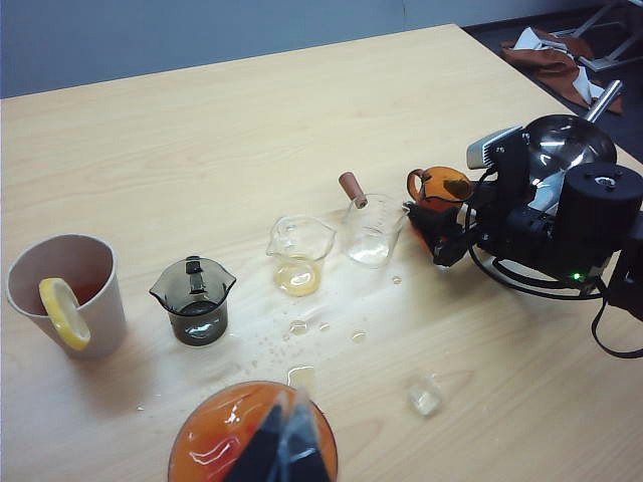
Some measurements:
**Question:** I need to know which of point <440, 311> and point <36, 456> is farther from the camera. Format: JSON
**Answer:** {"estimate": "point <440, 311>"}

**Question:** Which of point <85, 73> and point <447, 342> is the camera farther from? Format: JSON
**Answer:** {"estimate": "point <85, 73>"}

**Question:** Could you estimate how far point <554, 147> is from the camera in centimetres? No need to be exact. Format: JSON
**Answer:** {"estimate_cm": 63}

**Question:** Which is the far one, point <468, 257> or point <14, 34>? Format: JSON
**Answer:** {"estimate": "point <14, 34>"}

